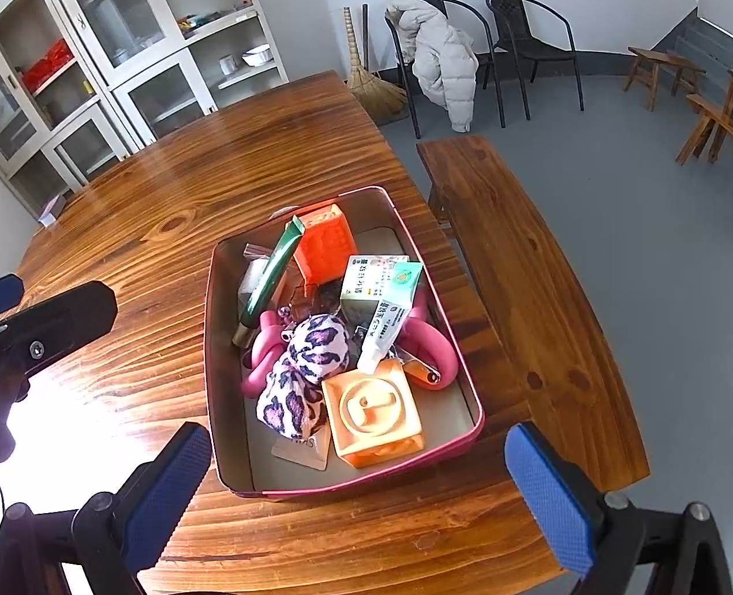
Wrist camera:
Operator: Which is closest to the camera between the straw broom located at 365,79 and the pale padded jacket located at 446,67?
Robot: the pale padded jacket
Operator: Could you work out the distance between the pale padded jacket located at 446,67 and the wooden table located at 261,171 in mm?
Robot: 1425 millimetres
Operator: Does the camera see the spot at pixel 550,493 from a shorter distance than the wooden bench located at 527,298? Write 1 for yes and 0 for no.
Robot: 1
